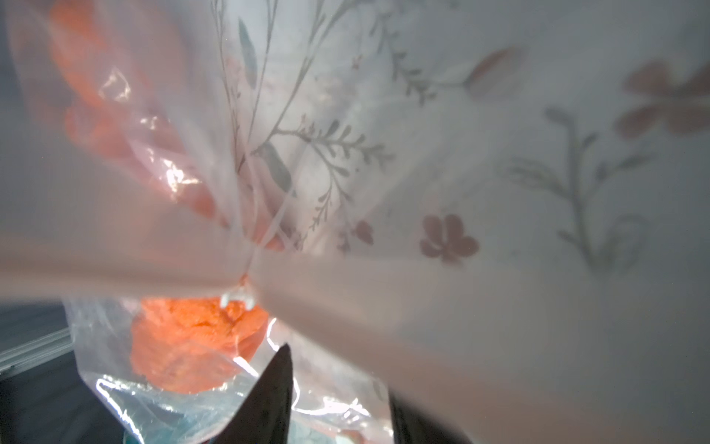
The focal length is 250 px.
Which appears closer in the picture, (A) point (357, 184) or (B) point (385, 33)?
(B) point (385, 33)

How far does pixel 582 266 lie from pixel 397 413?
61 millimetres

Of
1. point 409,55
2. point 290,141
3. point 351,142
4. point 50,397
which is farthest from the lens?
point 50,397

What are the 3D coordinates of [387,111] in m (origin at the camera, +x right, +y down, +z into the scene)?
(0.013, -0.031, 0.077)

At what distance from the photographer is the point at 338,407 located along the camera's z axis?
13.3 centimetres

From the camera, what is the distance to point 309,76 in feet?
0.314

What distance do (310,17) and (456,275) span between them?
0.312 ft

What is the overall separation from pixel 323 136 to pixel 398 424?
92 millimetres

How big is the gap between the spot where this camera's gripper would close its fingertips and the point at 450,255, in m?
0.056

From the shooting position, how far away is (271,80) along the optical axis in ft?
0.361

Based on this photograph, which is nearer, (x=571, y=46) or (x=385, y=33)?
(x=571, y=46)

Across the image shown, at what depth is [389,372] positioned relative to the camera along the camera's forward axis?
0.094m

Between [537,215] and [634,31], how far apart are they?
0.105 feet

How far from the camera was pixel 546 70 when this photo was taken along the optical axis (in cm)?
5.0

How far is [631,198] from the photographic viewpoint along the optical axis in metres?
0.045

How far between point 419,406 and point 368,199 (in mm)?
59

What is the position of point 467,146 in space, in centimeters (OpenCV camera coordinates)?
(3.1, -1.7, 6.3)

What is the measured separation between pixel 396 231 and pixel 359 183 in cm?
2.1

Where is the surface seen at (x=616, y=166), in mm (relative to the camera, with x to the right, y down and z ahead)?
(50, -9, 46)

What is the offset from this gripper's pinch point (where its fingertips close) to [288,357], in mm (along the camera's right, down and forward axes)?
(-20, -5, -9)

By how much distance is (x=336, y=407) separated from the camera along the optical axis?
0.443ft

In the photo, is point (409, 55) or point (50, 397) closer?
point (409, 55)

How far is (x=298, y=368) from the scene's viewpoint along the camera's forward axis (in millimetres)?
148

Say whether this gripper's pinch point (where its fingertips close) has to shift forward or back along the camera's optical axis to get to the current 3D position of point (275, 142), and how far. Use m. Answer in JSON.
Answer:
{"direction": "forward", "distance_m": 0.023}

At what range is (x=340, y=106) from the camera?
0.089 metres

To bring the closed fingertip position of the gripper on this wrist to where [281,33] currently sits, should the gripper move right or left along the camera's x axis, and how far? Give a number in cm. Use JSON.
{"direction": "left", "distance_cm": 2.6}

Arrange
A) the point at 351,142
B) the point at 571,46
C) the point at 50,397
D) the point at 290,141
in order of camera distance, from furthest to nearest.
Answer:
the point at 50,397 → the point at 290,141 → the point at 351,142 → the point at 571,46
